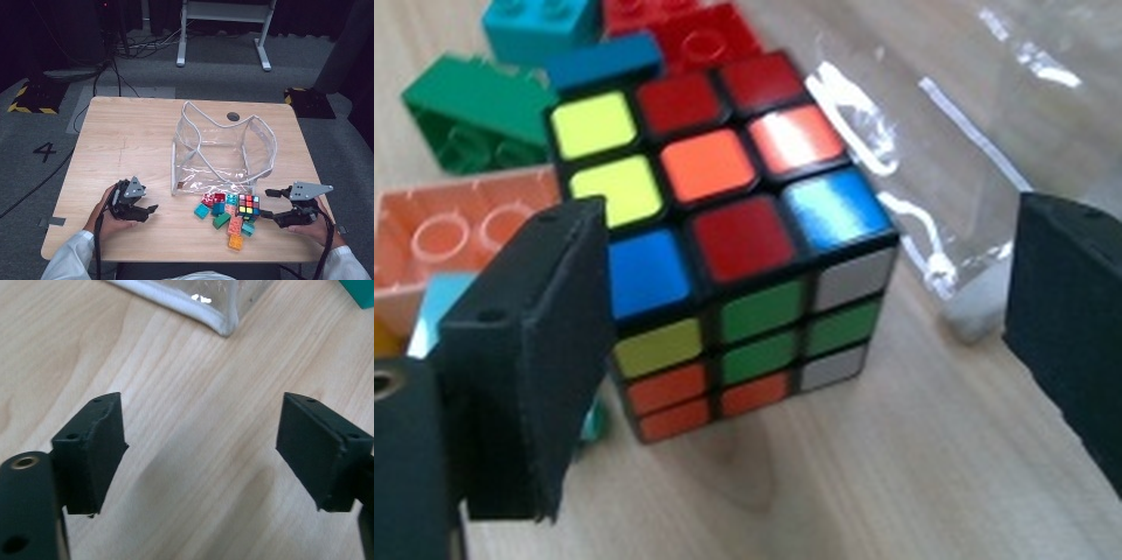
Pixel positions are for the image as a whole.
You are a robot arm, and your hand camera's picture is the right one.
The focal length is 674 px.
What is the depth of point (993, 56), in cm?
23.4
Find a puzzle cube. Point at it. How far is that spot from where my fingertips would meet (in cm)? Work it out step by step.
Where the fingertips would meet: pixel (806, 244), depth: about 11.2 cm
Puzzle cube: pixel (725, 230), depth: about 12.1 cm
Ahead = object depth - fingertip depth = 12.1 - 11.2 = 0.9 cm
Right of the fingertips: about -1.4 cm
Down from the fingertips: about -0.2 cm
Distance = sqrt(ahead^2 + right^2 + down^2) = sqrt(0.9^2 + (-1.4)^2 + (-0.2)^2) = 1.7 cm
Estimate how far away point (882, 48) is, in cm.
23.6
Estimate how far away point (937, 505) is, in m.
0.145
